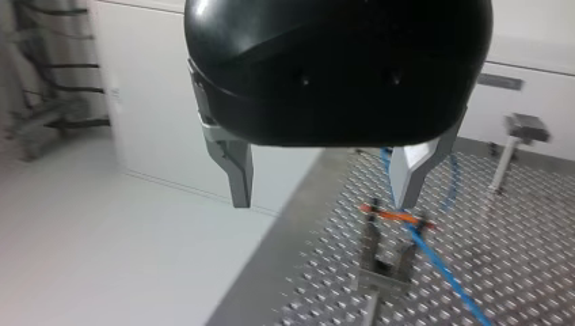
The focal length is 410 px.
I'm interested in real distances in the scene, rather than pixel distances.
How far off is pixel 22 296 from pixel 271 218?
0.848m

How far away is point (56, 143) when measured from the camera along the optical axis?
1986 millimetres

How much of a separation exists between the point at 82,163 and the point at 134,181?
11.51 inches

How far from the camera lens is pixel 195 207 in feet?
5.407

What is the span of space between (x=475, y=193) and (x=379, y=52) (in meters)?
0.553

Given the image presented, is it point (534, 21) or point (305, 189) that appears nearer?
point (305, 189)

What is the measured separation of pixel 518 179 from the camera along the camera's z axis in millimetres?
615

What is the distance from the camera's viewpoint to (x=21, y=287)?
125.4 centimetres

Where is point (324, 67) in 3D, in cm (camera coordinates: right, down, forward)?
(0.6, -2.0, 7.8)

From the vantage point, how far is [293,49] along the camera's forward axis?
0.248ft

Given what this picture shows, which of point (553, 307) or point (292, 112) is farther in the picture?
point (553, 307)

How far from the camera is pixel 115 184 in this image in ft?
5.703

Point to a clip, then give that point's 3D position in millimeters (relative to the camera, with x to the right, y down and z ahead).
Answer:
(384, 277), at (56, 63, 248)

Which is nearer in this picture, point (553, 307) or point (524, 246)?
point (553, 307)

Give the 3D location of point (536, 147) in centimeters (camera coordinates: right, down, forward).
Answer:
(65.8, -6.6, 111.1)

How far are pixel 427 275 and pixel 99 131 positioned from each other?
81.16 inches

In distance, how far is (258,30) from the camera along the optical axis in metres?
0.075

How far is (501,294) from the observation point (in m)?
0.414
